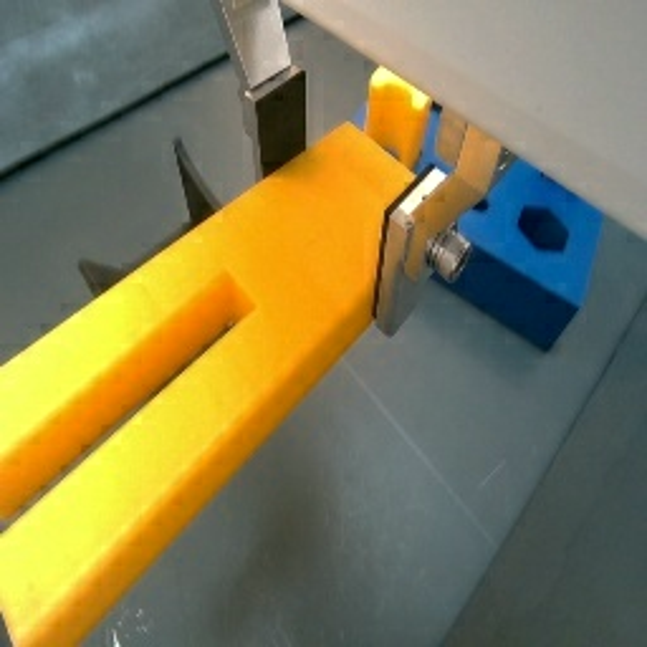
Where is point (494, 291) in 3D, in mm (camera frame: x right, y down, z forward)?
(150, -20, 332)

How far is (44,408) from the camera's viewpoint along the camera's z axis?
0.10 meters

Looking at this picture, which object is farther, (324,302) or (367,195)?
(367,195)

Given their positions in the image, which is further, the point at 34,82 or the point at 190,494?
the point at 34,82

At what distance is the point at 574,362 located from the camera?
0.33 m

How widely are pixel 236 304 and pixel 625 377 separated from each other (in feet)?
1.06

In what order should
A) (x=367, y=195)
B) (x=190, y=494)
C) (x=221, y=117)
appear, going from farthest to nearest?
(x=221, y=117), (x=367, y=195), (x=190, y=494)

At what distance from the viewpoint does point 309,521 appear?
27.0cm

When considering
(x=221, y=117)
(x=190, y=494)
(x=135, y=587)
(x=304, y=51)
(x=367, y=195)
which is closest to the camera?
(x=190, y=494)

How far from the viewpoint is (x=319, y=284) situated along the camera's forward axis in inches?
5.00

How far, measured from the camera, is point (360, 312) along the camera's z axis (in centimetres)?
13.0

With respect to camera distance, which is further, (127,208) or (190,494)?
(127,208)

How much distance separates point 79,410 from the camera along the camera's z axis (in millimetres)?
109

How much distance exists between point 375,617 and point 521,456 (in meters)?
0.14

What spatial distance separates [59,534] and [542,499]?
11.21 inches

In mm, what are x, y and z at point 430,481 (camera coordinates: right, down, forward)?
(83, 86, 284)

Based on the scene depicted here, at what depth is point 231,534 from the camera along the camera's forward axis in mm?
265

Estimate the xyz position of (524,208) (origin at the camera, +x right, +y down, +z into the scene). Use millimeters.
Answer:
(181, -75, 340)

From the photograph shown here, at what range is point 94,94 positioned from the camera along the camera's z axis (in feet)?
1.42

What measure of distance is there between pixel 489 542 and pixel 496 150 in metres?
0.24

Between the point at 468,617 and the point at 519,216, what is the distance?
0.803ft

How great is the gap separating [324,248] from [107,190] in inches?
13.93

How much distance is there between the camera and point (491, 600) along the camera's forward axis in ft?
0.78
